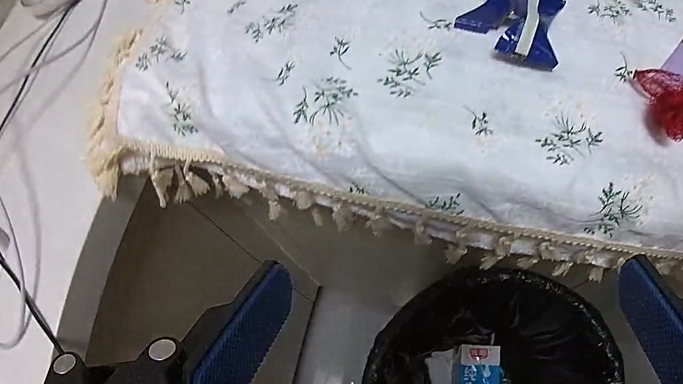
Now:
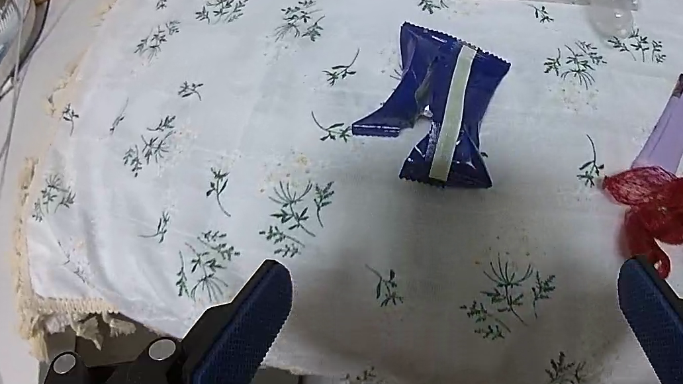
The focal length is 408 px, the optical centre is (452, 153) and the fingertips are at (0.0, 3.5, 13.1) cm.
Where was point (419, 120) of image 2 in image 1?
[503, 24]
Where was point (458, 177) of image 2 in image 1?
[534, 56]
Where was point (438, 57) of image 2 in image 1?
out of view
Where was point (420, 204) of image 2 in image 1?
[505, 74]
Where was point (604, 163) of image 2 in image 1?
[632, 71]
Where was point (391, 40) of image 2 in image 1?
out of view
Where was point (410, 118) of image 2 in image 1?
[495, 23]
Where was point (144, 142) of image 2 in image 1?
[266, 19]
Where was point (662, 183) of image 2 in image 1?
[675, 86]
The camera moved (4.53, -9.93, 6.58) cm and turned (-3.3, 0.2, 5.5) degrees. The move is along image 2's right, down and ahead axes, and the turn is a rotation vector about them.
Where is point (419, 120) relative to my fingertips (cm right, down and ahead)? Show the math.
In image 1: (503, 24)
Lens distortion: small
With the camera's turn undone = (503, 24) rotated by (3.3, -0.2, -5.5) degrees = (489, -7)
Disparity in y = -7 - 120 = -127 px
Pixels from centre = -7 - 153 = -160 px
Depth = (focal length * move down - pixels from centre * move ahead) / disparity = (408 * (-9.93) - (-160) * 6.58) / (-127) = (-4051.44 - (-1052.8)) / (-127) = -2998.64 / (-127) = 23.6 cm
Right of the camera = (x - centre x) * depth / focal length = (419 - 452) * 23.6 / 408 = -1.9 cm
Down from the camera = (y - centre y) * depth / focal length = (120 - 153) * 23.6 / 408 = -1.9 cm
From the fingertips = (right, down, depth) - fingertips = (-1.9, -1.9, 23.6) - (0.0, 3.5, 13.1) = (-1.9, -5.4, 10.5) cm
If I closed now, would that point be between the fingertips? no
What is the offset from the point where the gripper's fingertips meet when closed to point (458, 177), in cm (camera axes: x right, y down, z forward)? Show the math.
In image 1: (534, 56)
Lens distortion: small
With the camera's turn undone = (534, 56) rotated by (3.3, -0.2, -5.5) degrees = (523, 23)
Disparity in y = 23 - 177 = -154 px
Pixels from centre = 23 - 153 = -130 px
Depth = (focal length * move down - pixels from centre * move ahead) / disparity = (408 * (-9.93) - (-130) * 6.58) / (-154) = (-4051.44 - (-855.4)) / (-154) = -3196.04 / (-154) = 20.8 cm
Right of the camera = (x - centre x) * depth / focal length = (458 - 452) * 20.8 / 408 = 0.3 cm
Down from the camera = (y - centre y) * depth / focal length = (177 - 153) * 20.8 / 408 = 1.2 cm
From the fingertips = (right, down, depth) - fingertips = (0.3, 1.2, 20.8) - (0.0, 3.5, 13.1) = (0.3, -2.3, 7.7) cm
If I closed now, would that point be between the fingertips? no
